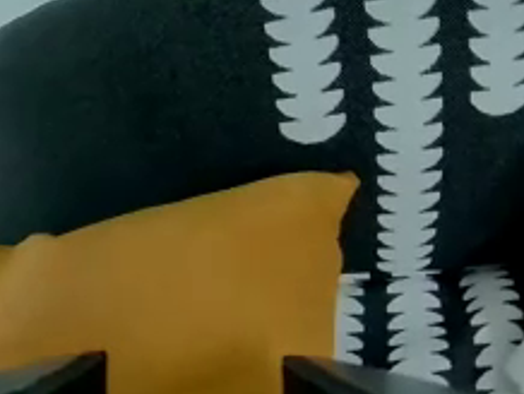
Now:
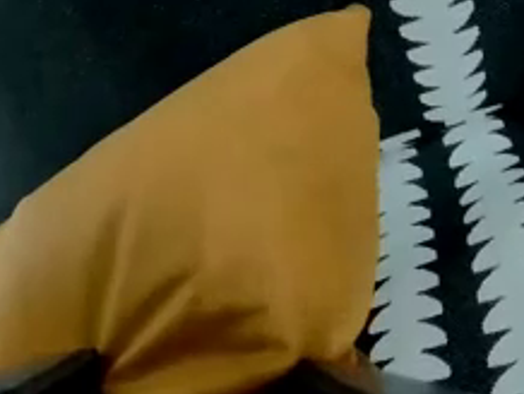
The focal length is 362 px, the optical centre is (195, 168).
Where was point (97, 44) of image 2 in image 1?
[134, 128]
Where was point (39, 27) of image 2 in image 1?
[87, 93]
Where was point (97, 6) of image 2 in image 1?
[147, 98]
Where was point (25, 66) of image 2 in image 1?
[60, 117]
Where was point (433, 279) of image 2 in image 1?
out of view
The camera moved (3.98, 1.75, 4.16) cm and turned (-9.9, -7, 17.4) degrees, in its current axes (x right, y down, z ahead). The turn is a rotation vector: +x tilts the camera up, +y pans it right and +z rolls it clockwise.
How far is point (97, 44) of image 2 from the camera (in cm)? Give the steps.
In image 1: (134, 128)
Lens distortion: too large to triangulate
Depth: about 24.7 cm
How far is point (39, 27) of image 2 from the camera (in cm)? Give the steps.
In image 1: (87, 93)
Lens distortion: too large to triangulate
Depth: about 25.3 cm
